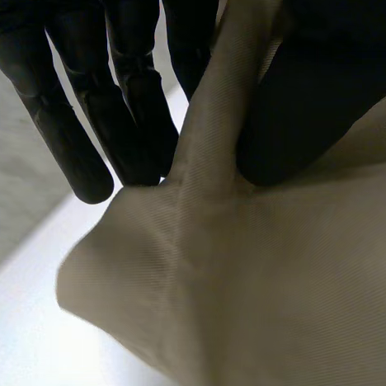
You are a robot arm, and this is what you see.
If I'm looking through this camera, how far away is the spot at pixel 23,111?
A) 55.0 centimetres
B) 106.5 centimetres
A
Could you estimate how far the spot at pixel 104,344 is from the camera?
A) 33.1 centimetres
B) 65.2 centimetres
A
What depth does the camera see the spot at pixel 121,111 at?
A) 5.1 centimetres
B) 8.1 centimetres
C) 12.9 centimetres
C
Give me the direct distance from the spot at pixel 104,344 to the spot at pixel 10,191.
A) 34.0 centimetres
B) 55.8 centimetres
A
What depth does the camera see the spot at pixel 66,361 at?
A) 9.7 centimetres
B) 17.8 centimetres
C) 32.8 centimetres
C
Given the spot at pixel 108,380 and the spot at pixel 10,191, return the one farther from the camera.
A) the spot at pixel 10,191
B) the spot at pixel 108,380
A
What distance separates the spot at pixel 66,246 from the camera?
A) 130.1 centimetres
B) 79.7 centimetres
C) 48.8 centimetres
C
